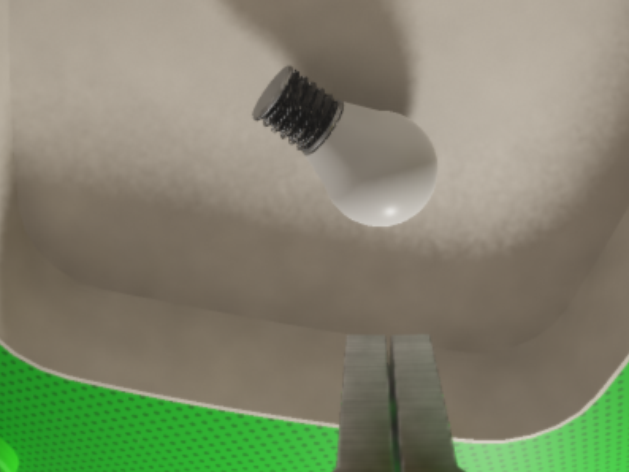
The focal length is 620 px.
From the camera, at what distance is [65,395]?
40.9 cm

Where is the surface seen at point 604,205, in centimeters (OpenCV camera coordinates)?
(14.5, -1.6, 28.8)

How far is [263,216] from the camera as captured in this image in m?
0.300

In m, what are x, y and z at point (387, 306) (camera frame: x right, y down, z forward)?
(0.040, 0.038, 0.336)

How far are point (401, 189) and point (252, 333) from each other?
0.467 feet

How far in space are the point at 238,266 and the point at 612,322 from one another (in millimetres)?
194

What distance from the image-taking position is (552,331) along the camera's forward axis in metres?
0.340

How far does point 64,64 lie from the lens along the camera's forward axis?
25.2 centimetres

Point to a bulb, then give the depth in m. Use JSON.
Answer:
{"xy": [354, 149], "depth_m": 0.231}

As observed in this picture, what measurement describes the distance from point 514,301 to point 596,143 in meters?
0.105

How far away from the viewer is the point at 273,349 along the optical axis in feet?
1.085

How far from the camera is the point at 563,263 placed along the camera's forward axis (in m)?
0.312

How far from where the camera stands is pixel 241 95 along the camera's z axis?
26.1 cm

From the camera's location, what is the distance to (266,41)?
9.65 inches
